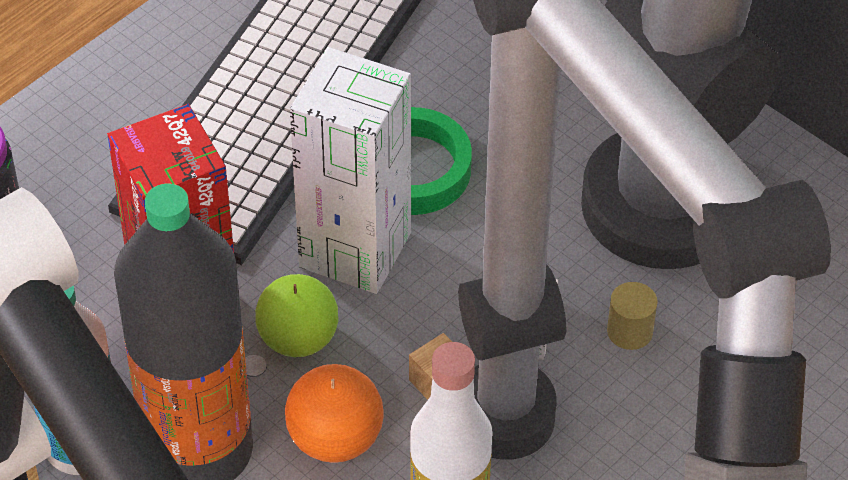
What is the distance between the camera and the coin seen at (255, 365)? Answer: around 1.90 m
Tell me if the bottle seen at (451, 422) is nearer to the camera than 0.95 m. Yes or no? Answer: no
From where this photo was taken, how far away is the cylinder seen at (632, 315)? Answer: around 1.89 m
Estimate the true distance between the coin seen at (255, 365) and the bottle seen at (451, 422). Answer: around 0.29 m
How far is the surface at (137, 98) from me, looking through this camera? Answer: around 2.09 m
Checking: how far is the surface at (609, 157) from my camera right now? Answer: around 2.00 m
